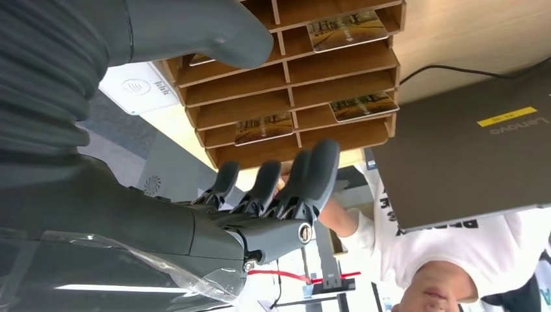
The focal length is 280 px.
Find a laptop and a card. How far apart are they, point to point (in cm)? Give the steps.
Laptop: pixel (464, 162), depth ≈ 33.9 cm
Card: pixel (343, 30), depth ≈ 21.2 cm
Offset in the image plane ≈ 20.6 cm
Depth offset = 33.9 - 21.2 = 12.7 cm
Distance = √(offset in the image plane² + depth offset²) = √(20.6² + 12.7²) = 24.2 cm
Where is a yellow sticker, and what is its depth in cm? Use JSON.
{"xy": [529, 110], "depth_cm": 36.3}
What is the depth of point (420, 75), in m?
0.423
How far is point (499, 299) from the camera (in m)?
1.464
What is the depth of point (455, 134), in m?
0.380
